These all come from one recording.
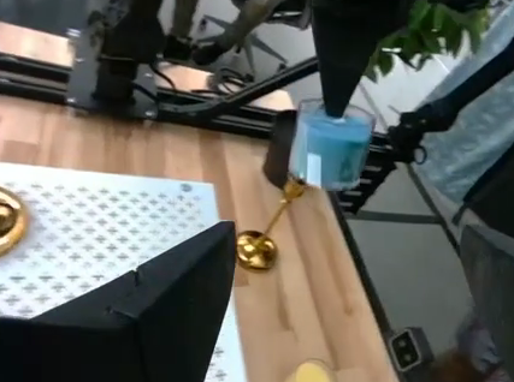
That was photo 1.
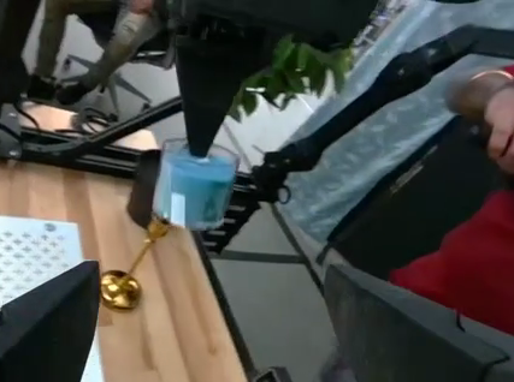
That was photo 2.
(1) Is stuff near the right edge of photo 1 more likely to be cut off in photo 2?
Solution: no
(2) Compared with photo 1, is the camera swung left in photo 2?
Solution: no
